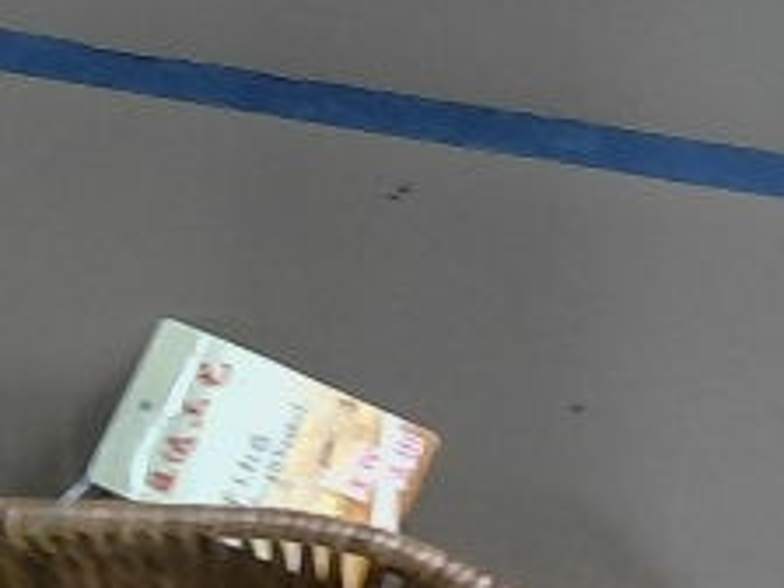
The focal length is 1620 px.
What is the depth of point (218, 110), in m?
0.378
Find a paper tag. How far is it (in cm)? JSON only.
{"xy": [215, 428], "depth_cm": 37.1}
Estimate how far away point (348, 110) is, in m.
0.373
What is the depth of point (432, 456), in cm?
37.6
